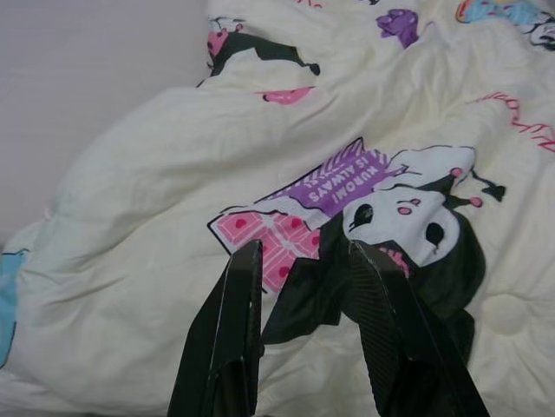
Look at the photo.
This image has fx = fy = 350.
Query: Say the depth of the point at (x=533, y=171). Answer in m.
Result: 0.336
Query: Say the depth of the point at (x=207, y=322). Answer in m.
Result: 0.076
Query: Say the depth of the point at (x=132, y=275). Answer in m.
Result: 0.282
Query: Say the depth of the point at (x=70, y=308). Answer in m.
Result: 0.275
Query: Say the depth of the point at (x=491, y=397). Answer in m.
Result: 0.286
